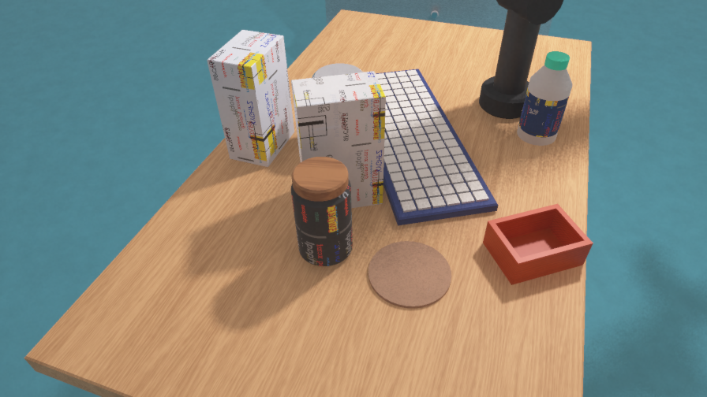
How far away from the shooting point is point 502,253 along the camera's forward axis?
564 mm

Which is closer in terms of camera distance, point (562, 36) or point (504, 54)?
point (504, 54)

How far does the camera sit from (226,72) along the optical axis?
62.9cm

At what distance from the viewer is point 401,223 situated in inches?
24.58

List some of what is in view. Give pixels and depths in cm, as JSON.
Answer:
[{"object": "tray", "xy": [536, 239], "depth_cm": 60.4}, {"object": "box", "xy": [345, 128], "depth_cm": 56.6}, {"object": "bottle", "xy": [545, 101], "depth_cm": 69.6}, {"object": "jar", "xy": [322, 210], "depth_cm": 51.5}]

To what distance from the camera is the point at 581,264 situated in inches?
22.66

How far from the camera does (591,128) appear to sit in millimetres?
2032

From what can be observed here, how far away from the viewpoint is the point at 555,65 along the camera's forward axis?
67.3cm

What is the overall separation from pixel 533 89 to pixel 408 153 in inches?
7.63

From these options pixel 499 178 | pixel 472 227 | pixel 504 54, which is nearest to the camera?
pixel 472 227

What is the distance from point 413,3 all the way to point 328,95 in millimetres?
1530

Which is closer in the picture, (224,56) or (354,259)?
(354,259)

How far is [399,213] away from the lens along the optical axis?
62.6 centimetres

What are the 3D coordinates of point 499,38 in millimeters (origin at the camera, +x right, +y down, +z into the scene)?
(292, -320, 1006)

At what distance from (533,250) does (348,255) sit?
21.7 cm

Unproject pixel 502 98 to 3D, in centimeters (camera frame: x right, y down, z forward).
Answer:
(22.9, -15.4, 77.7)

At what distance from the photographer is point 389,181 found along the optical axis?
0.670 meters

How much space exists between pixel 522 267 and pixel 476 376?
131 mm
